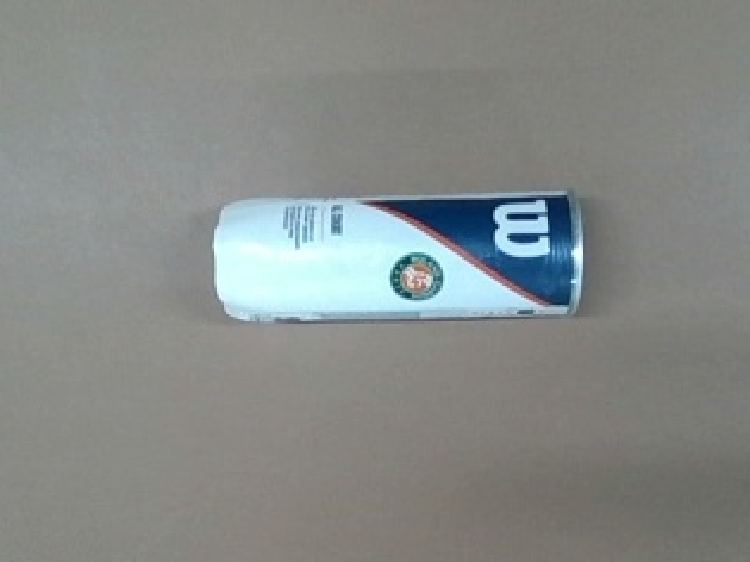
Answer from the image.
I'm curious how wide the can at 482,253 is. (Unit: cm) 7.0 centimeters
